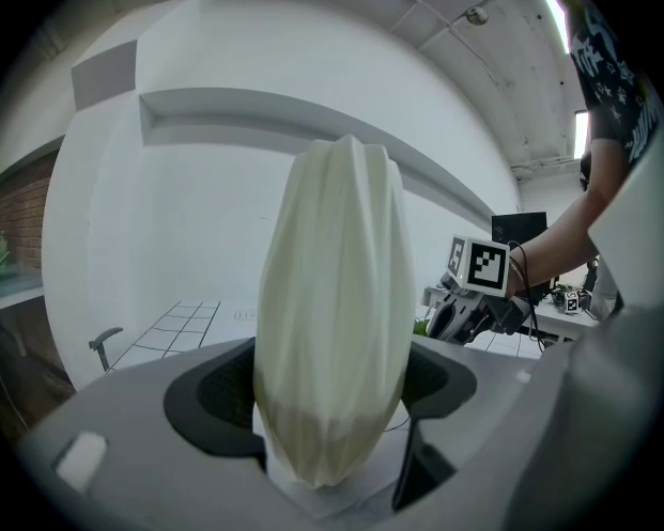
[INFO] lens-to-spot at (357,265) distance: 68 millimeters
[INFO] lens-to-spot at (343,193) distance: 69 millimeters
[INFO] lens-to-spot at (211,184) distance: 474 millimeters
